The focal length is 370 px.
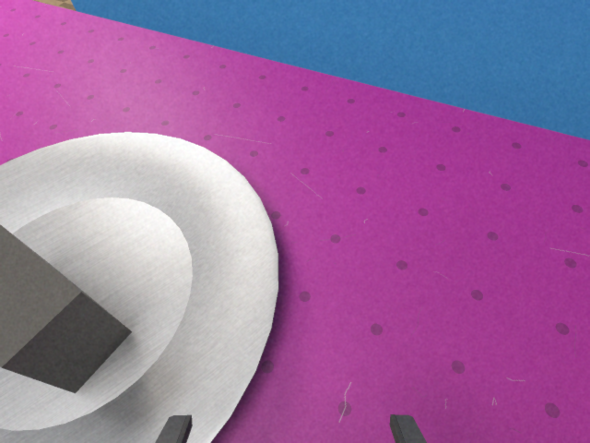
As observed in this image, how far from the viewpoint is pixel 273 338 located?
20.6cm

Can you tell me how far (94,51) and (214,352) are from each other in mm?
358

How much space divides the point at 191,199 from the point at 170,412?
131mm

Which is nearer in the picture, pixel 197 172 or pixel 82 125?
pixel 197 172

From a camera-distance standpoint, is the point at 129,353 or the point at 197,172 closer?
the point at 129,353

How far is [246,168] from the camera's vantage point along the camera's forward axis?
11.07 inches

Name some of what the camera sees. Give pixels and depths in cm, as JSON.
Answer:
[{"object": "block", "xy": [50, 321], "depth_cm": 15.7}, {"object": "plate", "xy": [152, 273], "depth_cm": 22.9}]

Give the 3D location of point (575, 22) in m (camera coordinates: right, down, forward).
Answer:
(0.247, -0.175, 0.327)

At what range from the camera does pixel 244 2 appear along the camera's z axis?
467mm

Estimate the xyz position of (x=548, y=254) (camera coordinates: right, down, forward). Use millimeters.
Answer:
(155, 20, 226)

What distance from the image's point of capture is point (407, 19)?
39.1 centimetres

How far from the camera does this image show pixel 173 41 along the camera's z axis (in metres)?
0.39

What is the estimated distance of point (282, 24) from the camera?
465 mm

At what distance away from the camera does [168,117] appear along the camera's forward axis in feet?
1.05

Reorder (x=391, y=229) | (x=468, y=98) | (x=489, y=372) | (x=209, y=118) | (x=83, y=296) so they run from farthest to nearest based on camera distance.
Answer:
(x=468, y=98)
(x=209, y=118)
(x=391, y=229)
(x=489, y=372)
(x=83, y=296)

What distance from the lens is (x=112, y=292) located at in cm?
22.4

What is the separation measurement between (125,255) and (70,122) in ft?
0.54

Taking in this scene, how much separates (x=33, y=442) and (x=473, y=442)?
209 mm
